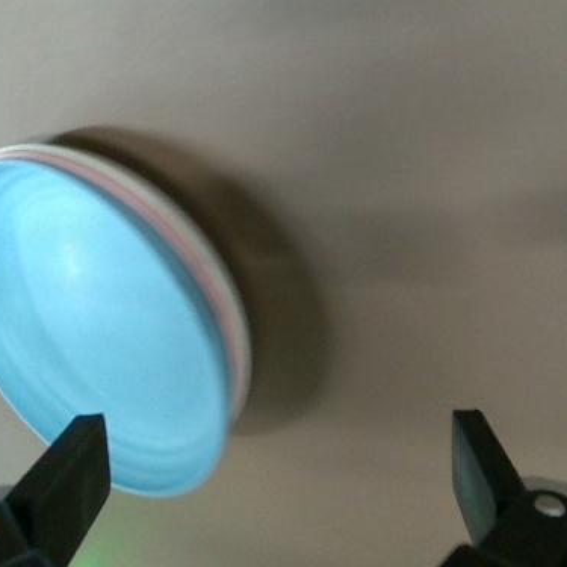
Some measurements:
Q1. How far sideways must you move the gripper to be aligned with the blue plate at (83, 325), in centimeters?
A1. About 12.3 centimeters left.

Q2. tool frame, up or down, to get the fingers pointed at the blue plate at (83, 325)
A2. Move down.

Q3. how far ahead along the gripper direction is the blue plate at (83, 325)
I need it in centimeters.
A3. 16.8 centimeters along the approach axis.

